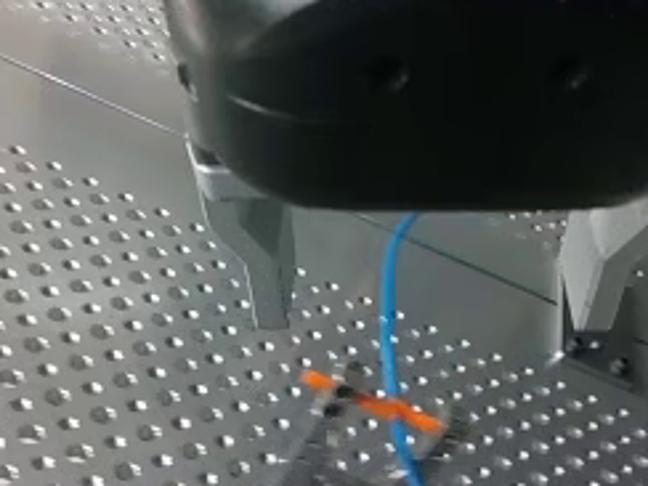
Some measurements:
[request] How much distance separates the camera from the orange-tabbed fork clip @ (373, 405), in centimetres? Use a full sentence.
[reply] The orange-tabbed fork clip @ (373, 405) has a depth from the camera of 38.9 cm.
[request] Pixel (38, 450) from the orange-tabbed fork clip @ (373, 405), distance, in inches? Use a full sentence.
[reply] Pixel (38, 450) and the orange-tabbed fork clip @ (373, 405) sit about 6.0 in from each other.
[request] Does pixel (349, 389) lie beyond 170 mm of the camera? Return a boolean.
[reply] true
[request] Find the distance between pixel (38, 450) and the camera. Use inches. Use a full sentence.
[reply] The depth of pixel (38, 450) is 12.6 in.
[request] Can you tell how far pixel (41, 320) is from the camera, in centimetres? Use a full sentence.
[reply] Measured from the camera, pixel (41, 320) is 36.4 cm away.
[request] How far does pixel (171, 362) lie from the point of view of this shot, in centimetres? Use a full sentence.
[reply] Pixel (171, 362) sits 36.9 cm from the camera.
